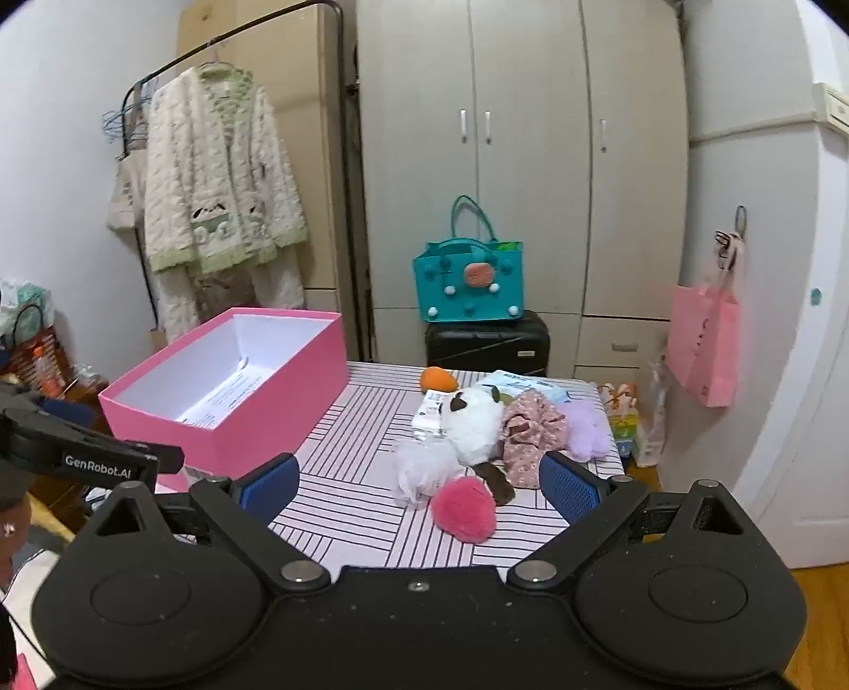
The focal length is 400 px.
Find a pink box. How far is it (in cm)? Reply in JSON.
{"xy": [213, 377], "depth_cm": 54.1}
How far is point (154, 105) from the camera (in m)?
0.719
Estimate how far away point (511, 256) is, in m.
1.015
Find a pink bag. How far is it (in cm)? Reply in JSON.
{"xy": [703, 348], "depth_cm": 83.0}
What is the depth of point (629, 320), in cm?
120.7
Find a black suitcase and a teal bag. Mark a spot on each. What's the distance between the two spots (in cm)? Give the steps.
Black suitcase: pixel (517, 346), depth ≈ 107.3 cm
Teal bag: pixel (467, 278), depth ≈ 103.0 cm
Difference across the image ≈ 22.8 cm
Depth difference = 107.3 − 103.0 = 4.3 cm
Straight-line distance = √(difference across the image² + depth difference²) = √(22.8² + 4.3²) = 23.2 cm
